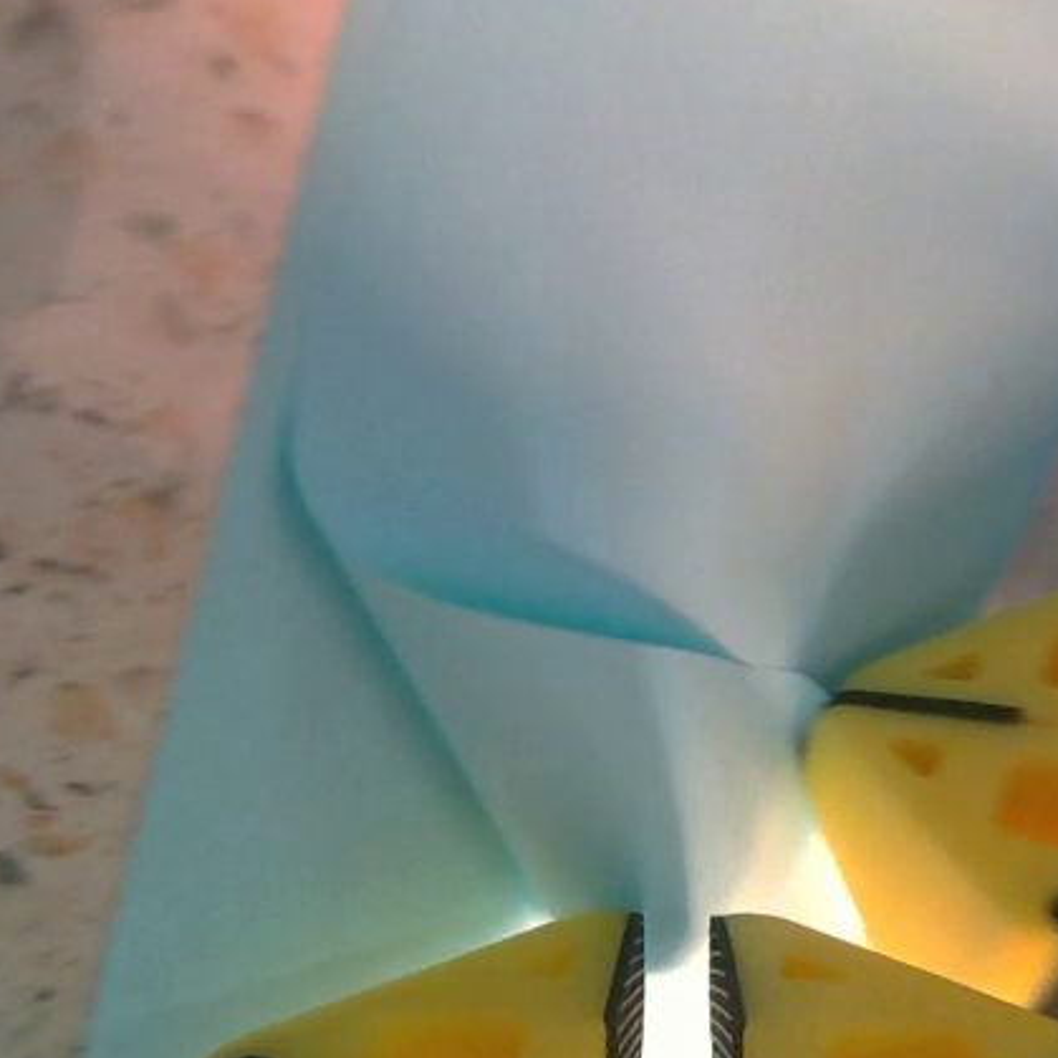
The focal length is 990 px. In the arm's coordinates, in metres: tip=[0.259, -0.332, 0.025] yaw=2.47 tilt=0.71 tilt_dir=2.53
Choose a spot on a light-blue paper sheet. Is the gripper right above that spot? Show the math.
Light-blue paper sheet: pixel (695, 314)
Going straight down, the gripper lands at: (610, 898)
Error right in the image ≈ 0.014 m
Error up in the image ≈ 0.057 m
Image right, in the arm's axes = (cos(yaw), sin(yaw)) = (cos(2.47), sin(2.47)) = (-0.783, 0.622)
Image up, in the arm's axes = (-sin(yaw), cos(yaw)) = (-0.622, -0.783)
Move = error right * image right + error up * image up = 0.014 * (-0.783, 0.622) + 0.057 * (-0.622, -0.783) = (-0.046, -0.036) m
New position = tip + move = (0.259, -0.332) + (-0.046, -0.036) = (0.213, -0.368) m
Length of the move = sqrt((-0.046)^2 + (-0.036)^2) = 0.058 m
Lined up (within 0.02 m)? 0.058 >= 0.02, so no
